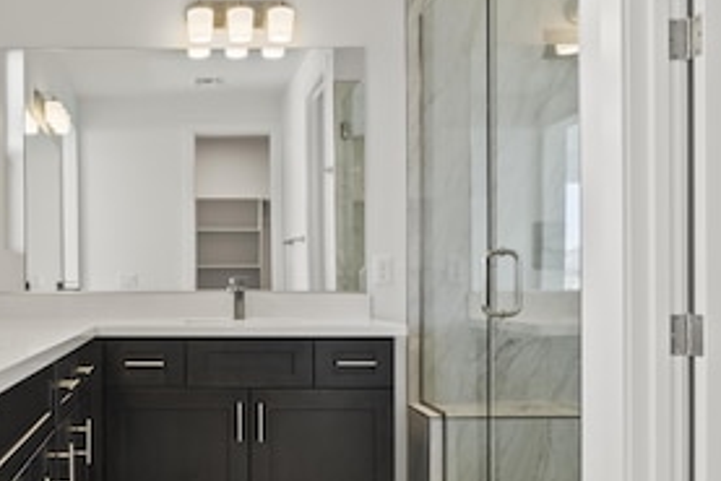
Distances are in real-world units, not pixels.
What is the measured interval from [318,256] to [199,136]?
2.20 ft

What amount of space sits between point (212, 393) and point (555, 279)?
52.1 inches

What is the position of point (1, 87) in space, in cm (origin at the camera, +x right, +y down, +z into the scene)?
(-142, -62, 431)

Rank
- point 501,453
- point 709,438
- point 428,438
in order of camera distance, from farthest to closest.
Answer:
point 428,438 > point 501,453 > point 709,438

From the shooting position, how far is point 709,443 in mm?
2291

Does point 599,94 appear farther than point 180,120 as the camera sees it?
No

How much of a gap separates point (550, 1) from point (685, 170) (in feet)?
3.07

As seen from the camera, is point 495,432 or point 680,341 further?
point 495,432

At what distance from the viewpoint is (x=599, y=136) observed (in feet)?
8.19

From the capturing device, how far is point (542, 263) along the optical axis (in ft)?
10.3

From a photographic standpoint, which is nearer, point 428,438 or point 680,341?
point 680,341

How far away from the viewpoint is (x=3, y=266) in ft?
13.9

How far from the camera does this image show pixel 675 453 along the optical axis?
7.62ft

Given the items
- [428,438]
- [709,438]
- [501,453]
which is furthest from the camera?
[428,438]

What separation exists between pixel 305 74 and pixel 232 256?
2.54ft

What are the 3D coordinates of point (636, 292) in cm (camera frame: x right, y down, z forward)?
(54, 11, 235)

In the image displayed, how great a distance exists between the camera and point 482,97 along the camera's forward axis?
146 inches

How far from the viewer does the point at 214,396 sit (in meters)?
3.78

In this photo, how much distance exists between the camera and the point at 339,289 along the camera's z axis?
441cm

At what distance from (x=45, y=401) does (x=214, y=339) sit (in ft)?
4.73

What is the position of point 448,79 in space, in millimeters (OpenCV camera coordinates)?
(299, -565, 4081)

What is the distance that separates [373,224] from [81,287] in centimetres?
118

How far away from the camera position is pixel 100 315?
431 centimetres
